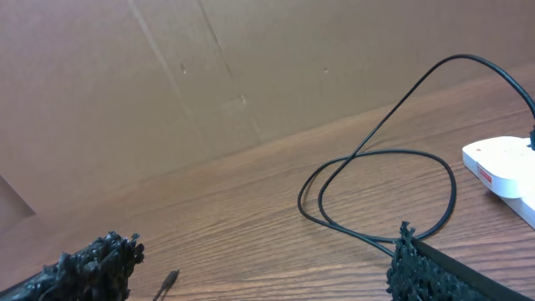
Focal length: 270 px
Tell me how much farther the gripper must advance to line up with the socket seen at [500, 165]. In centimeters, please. 15.7
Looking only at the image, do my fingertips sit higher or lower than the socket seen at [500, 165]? lower
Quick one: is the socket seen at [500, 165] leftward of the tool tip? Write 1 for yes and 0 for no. 0
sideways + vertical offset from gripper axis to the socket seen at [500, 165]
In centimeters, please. right 22.4; down 5.0
